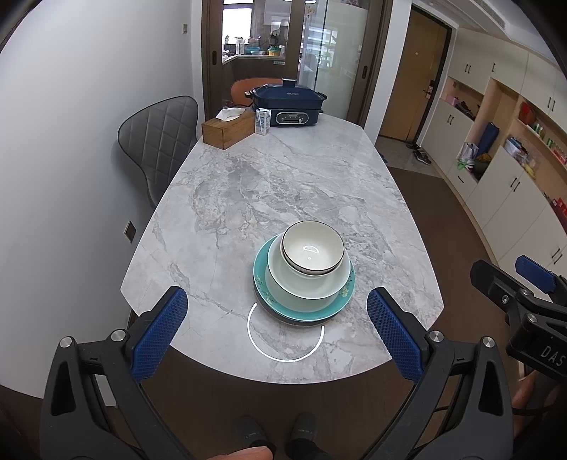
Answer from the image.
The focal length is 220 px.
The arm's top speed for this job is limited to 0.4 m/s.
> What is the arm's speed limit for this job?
0.4 m/s
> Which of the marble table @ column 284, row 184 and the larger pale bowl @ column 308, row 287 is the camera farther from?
the marble table
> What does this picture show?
Black and blue robot arms reach over a marble-patterned table with stacked dishes in a home dining area.
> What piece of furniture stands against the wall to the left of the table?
A grey quilted chair
